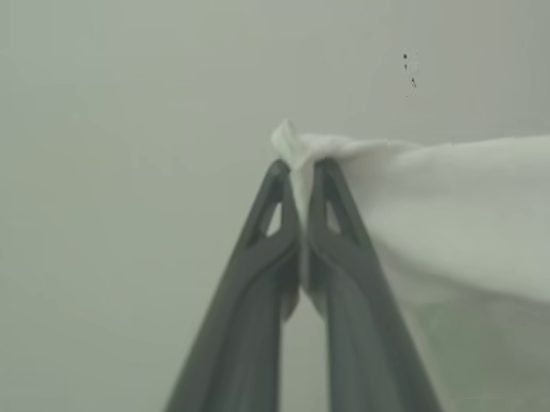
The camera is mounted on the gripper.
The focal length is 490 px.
Q1. Guess how far the point at (182, 308) is from the lens. [metres] Leave out the unit.
A1. 0.505

Q2. depth from camera for the point at (352, 43)
[metres] Leave out the unit.
A2. 0.469

Q3. How far into the scene is the point at (395, 126), counting from the camera? [metres] Leave out the unit.
A3. 0.475

Q4. what depth is the point at (34, 84) at
[metres] Leave out the unit.
A4. 0.494

